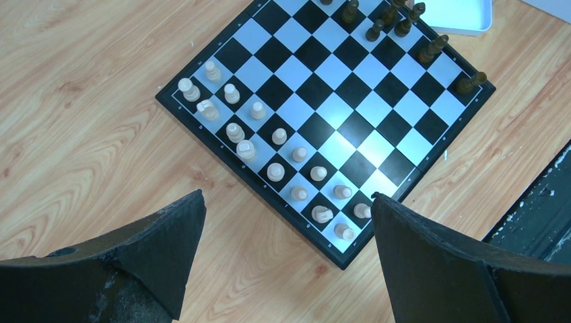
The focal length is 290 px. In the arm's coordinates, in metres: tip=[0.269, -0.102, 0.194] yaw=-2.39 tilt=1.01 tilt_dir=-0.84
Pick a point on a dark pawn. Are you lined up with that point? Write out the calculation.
Dark pawn: at (374, 33)
Spot straight below the gripper: (284, 199)
Error right in the picture ≈ 0.100 m
Error up in the picture ≈ 0.189 m
Picture right, in the arm's axes = (cos(yaw), sin(yaw)) = (cos(-2.39), sin(-2.39)) = (-0.731, -0.683)
Picture up, in the arm's axes = (-sin(yaw), cos(yaw)) = (0.683, -0.731)
Move = error right × picture right + error up × picture up = 0.100 × (-0.731, -0.683) + 0.189 × (0.683, -0.731) = (0.056, -0.206) m
New position = tip + move = (0.269, -0.102) + (0.056, -0.206) = (0.325, -0.308) m
Distance to move = √(0.056² + (-0.206)²) = 0.213 m
Lined up (within 0.02 m)? 0.213 ≥ 0.02, so no
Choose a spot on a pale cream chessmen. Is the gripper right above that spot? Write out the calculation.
Pale cream chessmen: at (322, 214)
Spot straight below the gripper: (284, 199)
Error right in the picture ≈ 0.037 m
Error up in the picture ≈ -0.015 m
Picture right, in the arm's axes = (cos(yaw), sin(yaw)) = (cos(-2.39), sin(-2.39)) = (-0.731, -0.683)
Picture up, in the arm's axes = (-sin(yaw), cos(yaw)) = (0.683, -0.731)
Move = error right × picture right + error up × picture up = 0.037 × (-0.731, -0.683) + (-0.015) × (0.683, -0.731) = (-0.037, -0.014) m
New position = tip + move = (0.269, -0.102) + (-0.037, -0.014) = (0.232, -0.116) m
Distance to move = √((-0.037)² + (-0.014)²) = 0.040 m
Lined up (within 0.02 m)? 0.040 ≥ 0.02, so no
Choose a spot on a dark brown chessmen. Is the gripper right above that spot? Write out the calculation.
Dark brown chessmen: at (435, 47)
Spot straight below the gripper: (284, 199)
Error right in the picture ≈ 0.162 m
Error up in the picture ≈ 0.166 m
Picture right, in the arm's axes = (cos(yaw), sin(yaw)) = (cos(-2.39), sin(-2.39)) = (-0.731, -0.683)
Picture up, in the arm's axes = (-sin(yaw), cos(yaw)) = (0.683, -0.731)
Move = error right × picture right + error up × picture up = 0.162 × (-0.731, -0.683) + 0.166 × (0.683, -0.731) = (-0.005, -0.232) m
New position = tip + move = (0.269, -0.102) + (-0.005, -0.232) = (0.264, -0.334) m
Distance to move = √((-0.005)² + (-0.232)²) = 0.232 m
Lined up (within 0.02 m)? 0.232 ≥ 0.02, so no
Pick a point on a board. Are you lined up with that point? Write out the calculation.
Board: at (365, 105)
Spot straight below the gripper: (284, 199)
Error right in the picture ≈ 0.092 m
Error up in the picture ≈ 0.107 m
Picture right, in the arm's axes = (cos(yaw), sin(yaw)) = (cos(-2.39), sin(-2.39)) = (-0.731, -0.683)
Picture up, in the arm's axes = (-sin(yaw), cos(yaw)) = (0.683, -0.731)
Move = error right × picture right + error up × picture up = 0.092 × (-0.731, -0.683) + 0.107 × (0.683, -0.731) = (0.006, -0.141) m
New position = tip + move = (0.269, -0.102) + (0.006, -0.141) = (0.275, -0.243) m
Distance to move = √(0.006² + (-0.141)²) = 0.141 m
Lined up (within 0.02 m)? 0.141 ≥ 0.02, so no
